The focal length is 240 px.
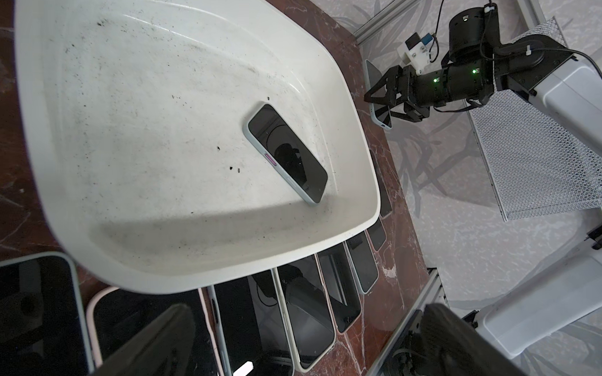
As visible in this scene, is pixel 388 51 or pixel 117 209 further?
pixel 388 51

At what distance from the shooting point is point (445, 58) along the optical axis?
1.370 ft

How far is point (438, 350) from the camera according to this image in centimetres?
8.5

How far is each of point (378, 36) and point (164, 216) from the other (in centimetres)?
81.8

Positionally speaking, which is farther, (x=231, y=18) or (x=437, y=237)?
(x=437, y=237)

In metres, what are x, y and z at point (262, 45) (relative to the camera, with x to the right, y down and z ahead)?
(-0.055, -0.191, 0.340)

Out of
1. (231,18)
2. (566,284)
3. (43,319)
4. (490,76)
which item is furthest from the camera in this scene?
(490,76)

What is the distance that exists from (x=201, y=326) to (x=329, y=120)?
332 mm

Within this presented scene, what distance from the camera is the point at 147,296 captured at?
0.19 m

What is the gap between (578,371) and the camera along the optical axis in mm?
545

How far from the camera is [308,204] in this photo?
14.19 inches

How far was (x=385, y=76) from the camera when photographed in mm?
458

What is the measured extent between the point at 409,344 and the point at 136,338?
0.50 m

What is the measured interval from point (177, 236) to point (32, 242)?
8.6cm

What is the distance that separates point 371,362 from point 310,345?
0.521 feet

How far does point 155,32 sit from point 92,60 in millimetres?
78

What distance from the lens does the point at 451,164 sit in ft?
2.19

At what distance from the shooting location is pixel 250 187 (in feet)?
0.96

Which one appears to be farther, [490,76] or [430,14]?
[430,14]

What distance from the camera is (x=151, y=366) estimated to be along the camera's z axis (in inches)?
3.00

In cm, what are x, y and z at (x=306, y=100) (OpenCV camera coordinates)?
(1.0, -14.8, 43.1)

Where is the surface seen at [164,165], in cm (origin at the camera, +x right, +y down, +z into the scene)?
(-12.7, -2.0, 22.7)

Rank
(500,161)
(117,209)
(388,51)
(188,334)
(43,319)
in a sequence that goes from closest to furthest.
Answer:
(188,334) < (43,319) < (117,209) < (500,161) < (388,51)
